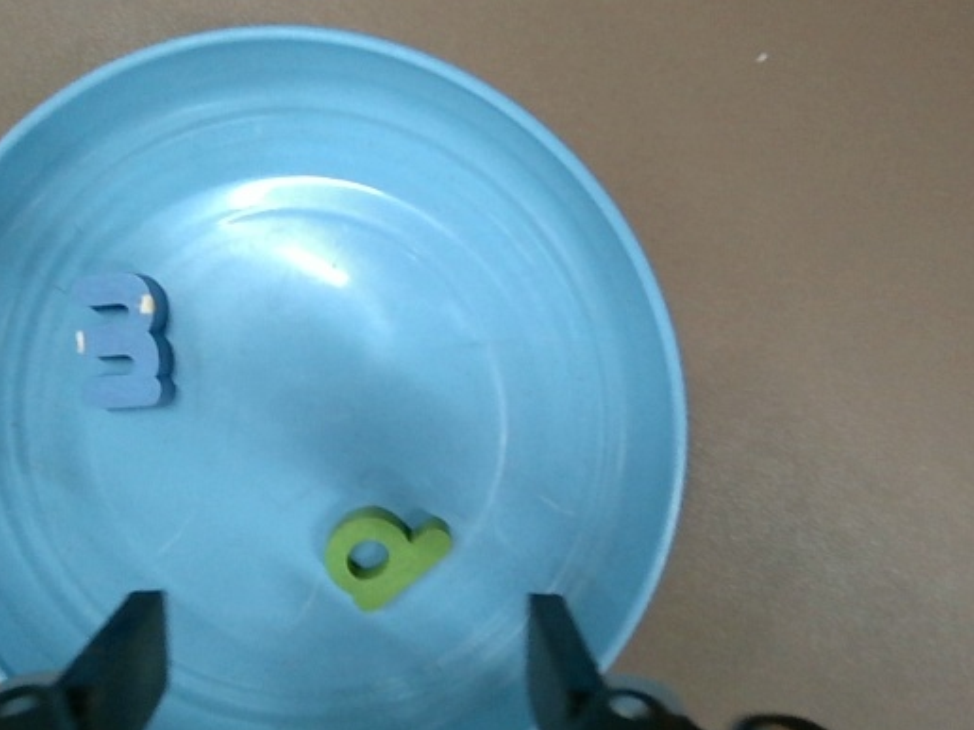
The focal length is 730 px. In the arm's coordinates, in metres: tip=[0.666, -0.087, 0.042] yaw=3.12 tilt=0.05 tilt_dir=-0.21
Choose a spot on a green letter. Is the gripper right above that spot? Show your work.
Green letter: pixel (386, 559)
Going straight down, the gripper lands at: (359, 588)
Gap right in the picture ≈ 0.008 m
Gap up in the picture ≈ 0.006 m
Picture right, in the arm's axes = (cos(yaw), sin(yaw)) = (cos(3.12), sin(3.12)) = (-1.000, 0.022)
Picture up, in the arm's axes = (-sin(yaw), cos(yaw)) = (-0.022, -1.000)
Move = gap right × picture right + gap up × picture up = 0.008 × (-1.000, 0.022) + 0.006 × (-0.022, -1.000) = (-0.008, -0.006) m
Goal = tip + move = (0.666, -0.087) + (-0.008, -0.006) = (0.658, -0.093) m
Distance to move = √((-0.008)² + (-0.006)²) = 0.010 m
Lined up (within 0.02 m)? 0.010 < 0.02, so yes
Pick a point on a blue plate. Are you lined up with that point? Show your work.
Blue plate: pixel (293, 153)
Going straight down, the gripper lands at: (359, 588)
Gap right in the picture ≈ -0.015 m
Gap up in the picture ≈ 0.116 m
Picture right, in the arm's axes = (cos(yaw), sin(yaw)) = (cos(3.12), sin(3.12)) = (-1.000, 0.022)
Picture up, in the arm's axes = (-sin(yaw), cos(yaw)) = (-0.022, -1.000)
Move = gap right × picture right + gap up × picture up = -0.015 × (-1.000, 0.022) + 0.116 × (-0.022, -1.000) = (0.012, -0.116) m
Goal = tip + move = (0.666, -0.087) + (0.012, -0.116) = (0.678, -0.203) m
Distance to move = √(0.012² + (-0.116)²) = 0.117 m
Lined up (within 0.02 m)? 0.117 ≥ 0.02, so no
